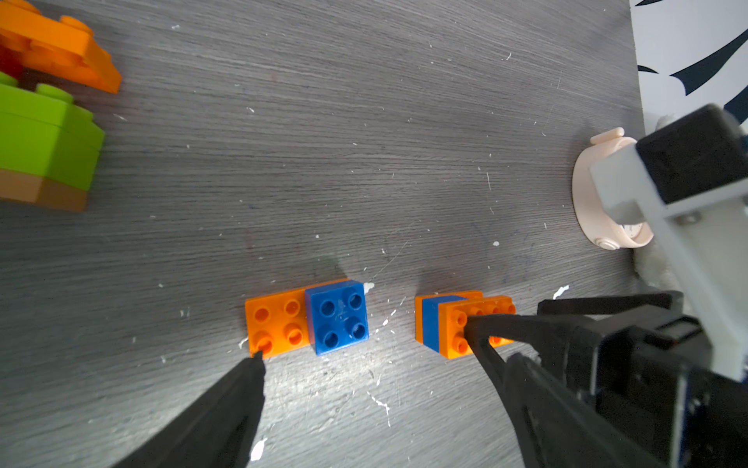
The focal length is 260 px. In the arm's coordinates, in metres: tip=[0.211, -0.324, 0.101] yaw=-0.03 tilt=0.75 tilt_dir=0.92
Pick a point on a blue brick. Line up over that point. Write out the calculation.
Blue brick: at (336, 303)
Where the gripper would land: (332, 337)
Gap right in the image ~ 0.002 m
Gap up in the image ~ 0.017 m
Image right, in the arm's axes = (cos(yaw), sin(yaw)) = (cos(-0.03), sin(-0.03)) = (1.000, -0.030)
Image up, in the arm's axes = (-sin(yaw), cos(yaw)) = (0.030, 1.000)
Move = gap right * image right + gap up * image up = 0.002 * (1.000, -0.030) + 0.017 * (0.030, 1.000) = (0.003, 0.017) m
New position = tip + move = (0.211, -0.324) + (0.003, 0.017) = (0.214, -0.307) m
Distance to move = sqrt(0.003**2 + 0.017**2) = 0.017 m
Already lined up (within 0.02 m)? 0.017 < 0.02, so yes
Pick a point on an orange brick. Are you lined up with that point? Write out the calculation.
Orange brick: at (456, 312)
Where the gripper would land: (332, 337)
Gap right in the image ~ 0.078 m
Gap up in the image ~ 0.007 m
Image right, in the arm's axes = (cos(yaw), sin(yaw)) = (cos(-0.03), sin(-0.03)) = (1.000, -0.030)
Image up, in the arm's axes = (-sin(yaw), cos(yaw)) = (0.030, 1.000)
Move = gap right * image right + gap up * image up = 0.078 * (1.000, -0.030) + 0.007 * (0.030, 1.000) = (0.078, 0.005) m
New position = tip + move = (0.211, -0.324) + (0.078, 0.005) = (0.289, -0.319) m
Distance to move = sqrt(0.078**2 + 0.005**2) = 0.078 m
Lined up (within 0.02 m)? 0.078 >= 0.02, so no
